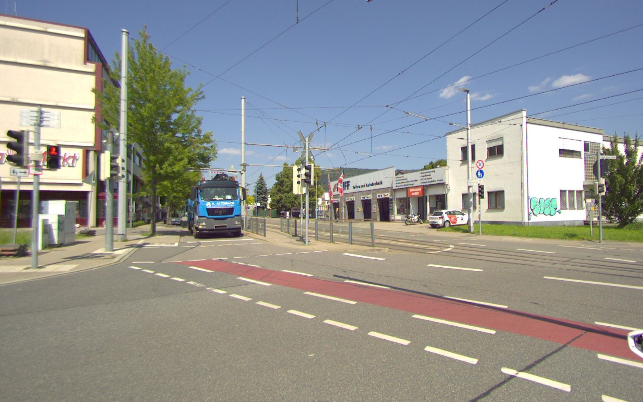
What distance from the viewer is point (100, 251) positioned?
10487 mm

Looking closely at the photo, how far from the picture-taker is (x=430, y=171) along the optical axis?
34.5 meters

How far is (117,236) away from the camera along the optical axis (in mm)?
14725

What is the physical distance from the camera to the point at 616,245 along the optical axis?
47.8 ft

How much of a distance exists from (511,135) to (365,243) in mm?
20217

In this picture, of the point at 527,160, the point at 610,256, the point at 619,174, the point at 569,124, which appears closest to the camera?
the point at 610,256

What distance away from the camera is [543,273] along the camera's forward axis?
7430 mm

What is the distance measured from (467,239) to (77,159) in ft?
114

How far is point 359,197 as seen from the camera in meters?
49.2

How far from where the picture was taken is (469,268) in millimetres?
8094

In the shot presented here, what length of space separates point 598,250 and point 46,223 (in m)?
20.1

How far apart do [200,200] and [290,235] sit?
5000 mm

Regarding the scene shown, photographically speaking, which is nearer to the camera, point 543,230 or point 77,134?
point 543,230

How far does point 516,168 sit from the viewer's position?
25957 millimetres

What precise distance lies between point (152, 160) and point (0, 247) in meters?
9.62

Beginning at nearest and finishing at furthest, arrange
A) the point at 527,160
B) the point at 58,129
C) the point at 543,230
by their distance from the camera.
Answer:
1. the point at 543,230
2. the point at 527,160
3. the point at 58,129

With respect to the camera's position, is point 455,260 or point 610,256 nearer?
point 455,260

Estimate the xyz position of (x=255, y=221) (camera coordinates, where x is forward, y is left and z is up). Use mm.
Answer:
(19405, 4040, -1005)

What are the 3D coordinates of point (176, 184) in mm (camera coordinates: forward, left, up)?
(39305, 17618, 2159)

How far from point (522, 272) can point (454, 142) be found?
87.5 ft

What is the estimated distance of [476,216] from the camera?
29660 mm

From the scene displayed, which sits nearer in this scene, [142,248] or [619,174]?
[142,248]

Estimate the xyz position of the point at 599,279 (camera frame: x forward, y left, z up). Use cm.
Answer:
(677, -567, -150)
